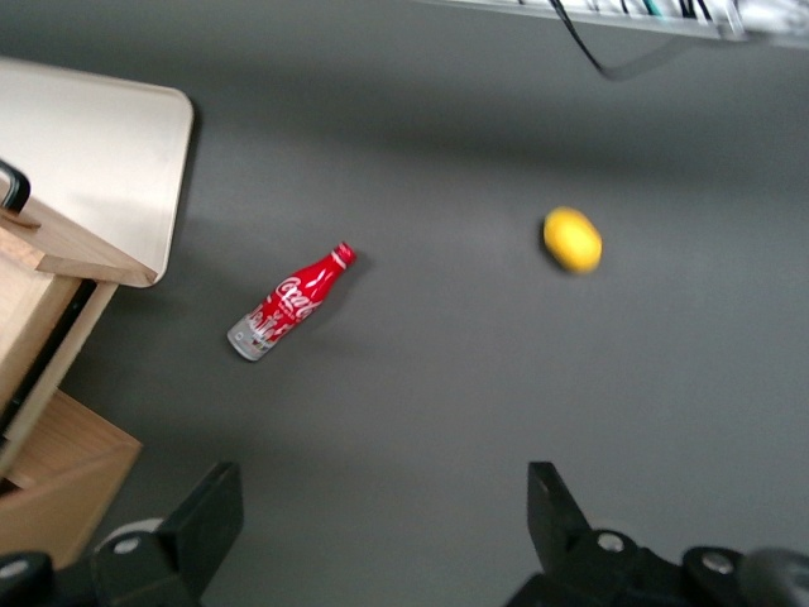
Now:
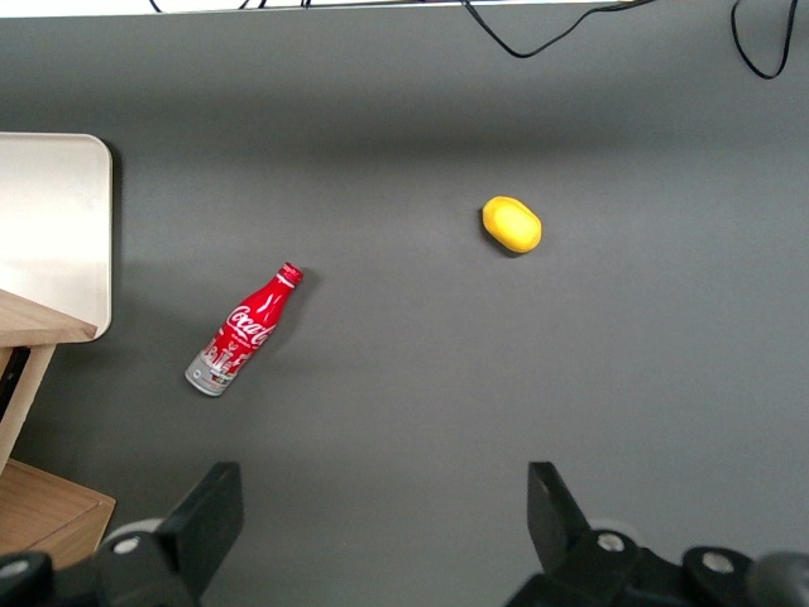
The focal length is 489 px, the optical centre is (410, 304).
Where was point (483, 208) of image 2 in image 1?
[546, 220]
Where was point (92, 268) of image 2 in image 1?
[157, 218]
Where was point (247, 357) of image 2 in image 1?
[289, 328]
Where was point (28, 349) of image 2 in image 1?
[95, 283]
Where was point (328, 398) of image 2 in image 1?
[360, 383]
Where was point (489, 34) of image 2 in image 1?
[581, 48]
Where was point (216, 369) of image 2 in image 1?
[258, 335]
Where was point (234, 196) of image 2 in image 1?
[303, 170]
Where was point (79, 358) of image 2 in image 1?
[133, 302]
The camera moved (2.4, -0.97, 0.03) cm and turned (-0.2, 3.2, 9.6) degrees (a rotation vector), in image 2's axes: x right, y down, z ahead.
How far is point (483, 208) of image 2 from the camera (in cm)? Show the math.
Same point in image 1: (546, 220)
Lens distortion: small
Without the rotation = (546, 220) rotated by (0.2, -3.2, -9.6) degrees = (501, 200)
Disparity in x = 501 - 483 = 18 px
Pixels from centre = 501 - 410 = 91 px
Depth = (focal length * move right - pixels from centre * move ahead) / disparity = (489 * 2.4 - 91 * 0.03) / 18 = (1173.6 - 2.73) / 18 = 1170.87 / 18 = 65.0 cm
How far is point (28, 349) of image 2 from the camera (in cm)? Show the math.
Same point in image 1: (95, 283)
Lens distortion: small
Without the rotation = (95, 283) rotated by (0.2, -3.2, -9.6) degrees = (56, 338)
Disparity in x = 56 - 28 = 28 px
Pixels from centre = 56 - 410 = -354 px
Depth = (focal length * move right - pixels from centre * move ahead) / disparity = (489 * 2.4 - (-354) * 0.03) / 28 = (1173.6 - (-10.62)) / 28 = 1184.22 / 28 = 42.3 cm
